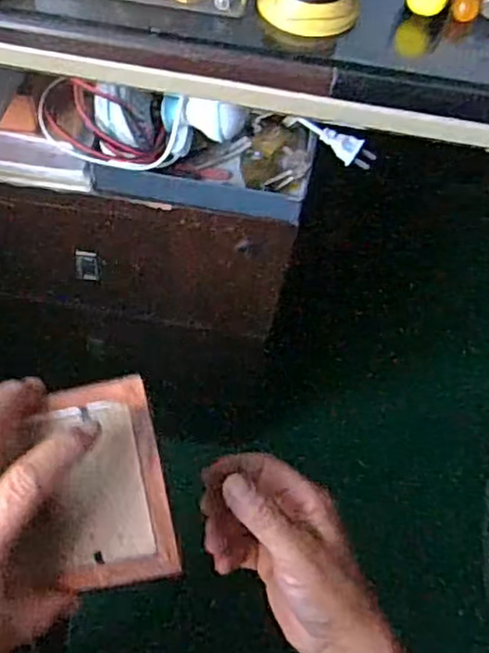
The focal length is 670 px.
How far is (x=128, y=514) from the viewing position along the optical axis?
15.49 inches

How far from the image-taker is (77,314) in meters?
0.71

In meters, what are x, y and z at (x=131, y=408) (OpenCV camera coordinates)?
(-0.068, 0.045, 0.391)

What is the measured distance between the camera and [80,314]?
715 millimetres

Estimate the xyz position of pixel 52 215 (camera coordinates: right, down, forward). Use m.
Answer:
(-0.206, -0.121, 0.685)

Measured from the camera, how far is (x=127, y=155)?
532mm

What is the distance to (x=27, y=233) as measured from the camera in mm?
687

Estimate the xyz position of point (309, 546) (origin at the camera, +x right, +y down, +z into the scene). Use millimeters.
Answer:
(38, 132, 438)

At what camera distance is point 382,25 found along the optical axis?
40.7 centimetres

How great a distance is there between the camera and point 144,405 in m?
0.39

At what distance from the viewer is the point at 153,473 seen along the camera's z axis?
0.39 meters

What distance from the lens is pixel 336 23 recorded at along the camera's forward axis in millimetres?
379
